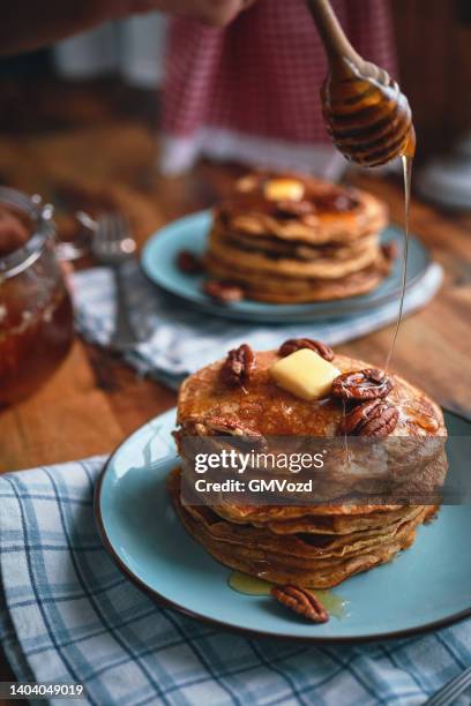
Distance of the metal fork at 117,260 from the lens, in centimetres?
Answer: Maybe 93 centimetres.
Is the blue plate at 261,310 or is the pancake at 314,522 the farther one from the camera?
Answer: The blue plate lies farther out.
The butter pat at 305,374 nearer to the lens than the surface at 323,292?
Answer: Yes.
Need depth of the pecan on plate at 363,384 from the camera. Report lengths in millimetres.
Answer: About 617 millimetres.
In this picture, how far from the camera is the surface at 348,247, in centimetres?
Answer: That's 88 centimetres.
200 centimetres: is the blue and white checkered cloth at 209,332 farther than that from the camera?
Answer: No.
